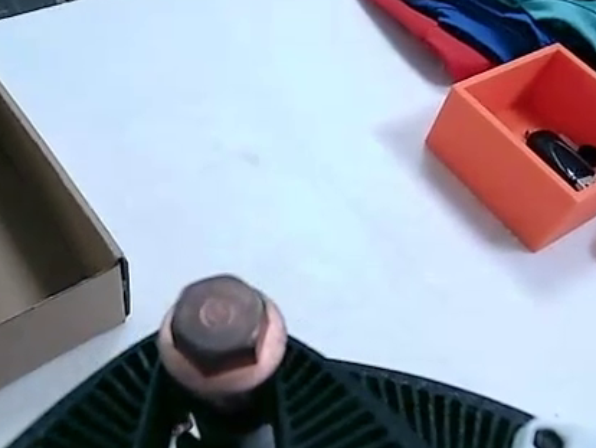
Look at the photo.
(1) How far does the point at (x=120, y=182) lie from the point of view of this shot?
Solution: Approximately 36.9 cm.
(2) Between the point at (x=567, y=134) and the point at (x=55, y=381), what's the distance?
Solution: Approximately 36.5 cm.
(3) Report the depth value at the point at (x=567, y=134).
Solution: Approximately 46.1 cm.
